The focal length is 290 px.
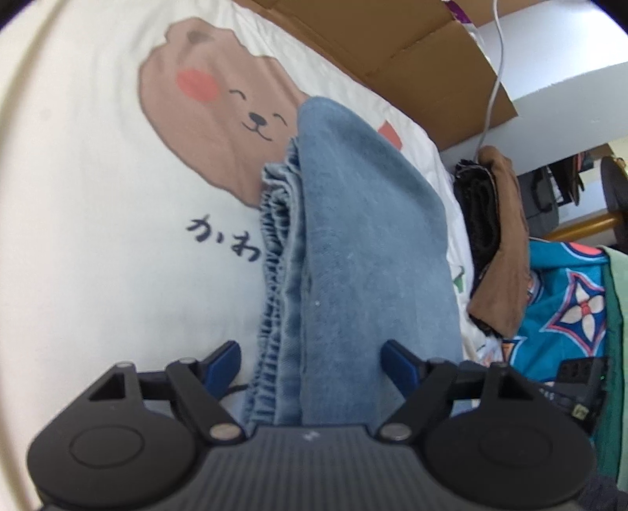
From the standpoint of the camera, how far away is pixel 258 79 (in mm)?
216

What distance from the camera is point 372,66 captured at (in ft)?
1.317

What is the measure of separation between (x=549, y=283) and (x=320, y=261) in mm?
683

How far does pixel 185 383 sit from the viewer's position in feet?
0.258

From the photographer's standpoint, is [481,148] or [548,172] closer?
[481,148]

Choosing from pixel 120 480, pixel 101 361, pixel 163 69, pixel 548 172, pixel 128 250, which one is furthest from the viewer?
pixel 548 172

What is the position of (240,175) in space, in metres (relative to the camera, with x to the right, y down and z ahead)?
(-0.048, -0.069, 0.184)

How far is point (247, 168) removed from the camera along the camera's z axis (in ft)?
0.618

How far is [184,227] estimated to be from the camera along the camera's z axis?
0.149m

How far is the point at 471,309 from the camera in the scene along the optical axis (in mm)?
402

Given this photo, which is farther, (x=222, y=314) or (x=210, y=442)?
(x=222, y=314)

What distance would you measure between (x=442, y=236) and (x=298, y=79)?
22.5 cm

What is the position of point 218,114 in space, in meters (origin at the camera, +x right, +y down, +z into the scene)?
(-0.068, -0.119, 0.180)

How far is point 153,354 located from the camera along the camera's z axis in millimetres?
122

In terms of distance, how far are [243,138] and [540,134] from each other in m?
0.589

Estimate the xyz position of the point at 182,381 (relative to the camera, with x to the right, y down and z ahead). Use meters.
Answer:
(-0.040, 0.032, 0.079)

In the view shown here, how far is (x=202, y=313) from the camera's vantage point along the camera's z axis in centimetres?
14.5

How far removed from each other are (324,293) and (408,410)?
65 millimetres

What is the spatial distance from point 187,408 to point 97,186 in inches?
4.90

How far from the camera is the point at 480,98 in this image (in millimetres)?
384

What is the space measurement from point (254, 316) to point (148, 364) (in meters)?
0.068

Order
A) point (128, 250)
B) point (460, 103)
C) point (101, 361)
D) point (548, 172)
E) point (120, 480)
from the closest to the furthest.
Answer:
point (120, 480) < point (101, 361) < point (128, 250) < point (460, 103) < point (548, 172)
